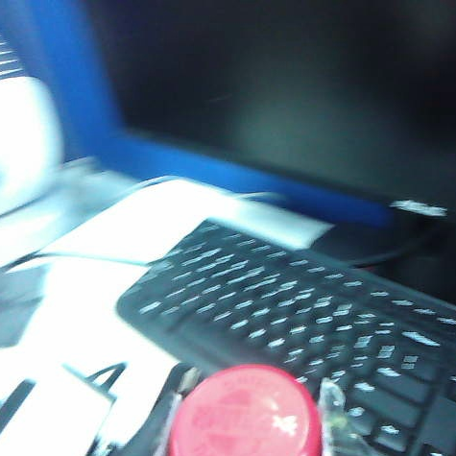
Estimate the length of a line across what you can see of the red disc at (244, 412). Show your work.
Real span ≈ 2.9 cm
Edge pixels: (176, 412), (319, 412)
Span in pixels = 319 − 176 = 143 px
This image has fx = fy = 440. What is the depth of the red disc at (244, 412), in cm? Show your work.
Distance from the camera = focal length × real span / span in pixels = 440 × 2.9 / 143 = 8.9 cm
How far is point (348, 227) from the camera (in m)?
0.508
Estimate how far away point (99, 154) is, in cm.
76.1
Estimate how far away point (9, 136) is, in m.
0.497
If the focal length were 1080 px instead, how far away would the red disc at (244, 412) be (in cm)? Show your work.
Distance from the camera = focal length × real span / span in pixels = 1080 × 2.9 / 143 = 21.9 cm
